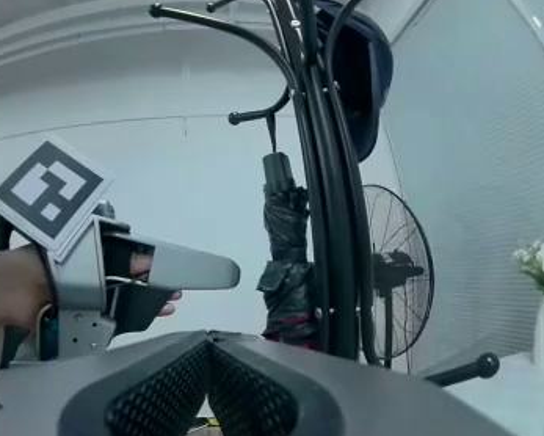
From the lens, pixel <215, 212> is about 150.9 centimeters away.
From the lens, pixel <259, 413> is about 7.1 centimeters away.
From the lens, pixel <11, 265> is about 10.0 centimeters away.
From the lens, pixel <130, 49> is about 150.7 centimeters away.
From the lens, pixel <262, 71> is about 188.1 centimeters away.
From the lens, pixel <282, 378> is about 6.9 centimeters away.
